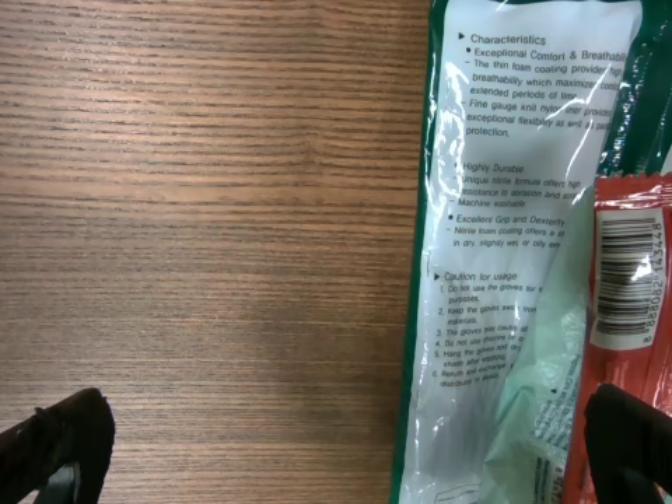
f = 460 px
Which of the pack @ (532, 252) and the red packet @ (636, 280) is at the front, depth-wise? The red packet, by the look of it.
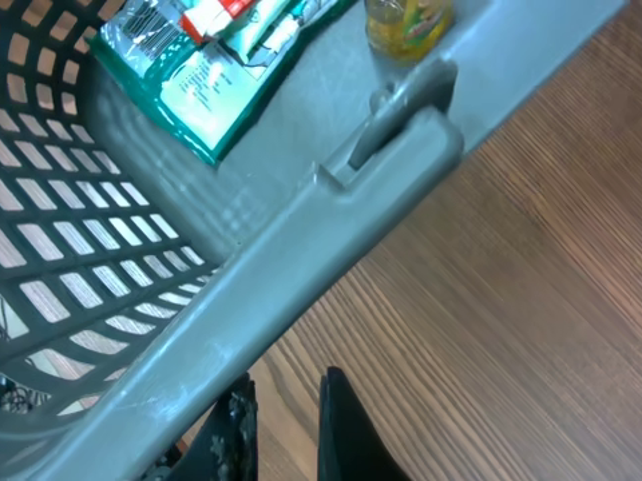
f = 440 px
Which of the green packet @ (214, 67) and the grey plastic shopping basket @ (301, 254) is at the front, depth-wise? The grey plastic shopping basket, by the look of it.
